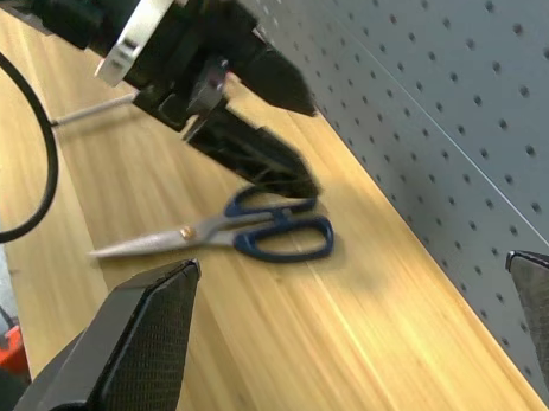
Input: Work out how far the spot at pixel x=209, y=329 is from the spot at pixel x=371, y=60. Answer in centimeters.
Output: roughly 24.1 centimeters
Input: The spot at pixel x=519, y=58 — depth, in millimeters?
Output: roughly 250 millimeters
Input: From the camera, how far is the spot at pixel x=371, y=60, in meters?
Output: roughly 0.373 meters
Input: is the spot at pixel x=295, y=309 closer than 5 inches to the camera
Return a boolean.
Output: false
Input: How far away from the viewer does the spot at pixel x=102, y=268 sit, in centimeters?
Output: roughly 35.3 centimeters
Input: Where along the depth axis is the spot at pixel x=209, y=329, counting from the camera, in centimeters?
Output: roughly 32.7 centimeters
